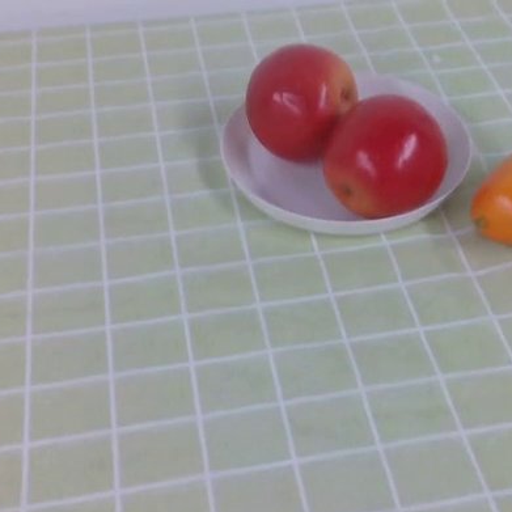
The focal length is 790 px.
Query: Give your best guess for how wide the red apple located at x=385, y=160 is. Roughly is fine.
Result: Maybe 81 millimetres.
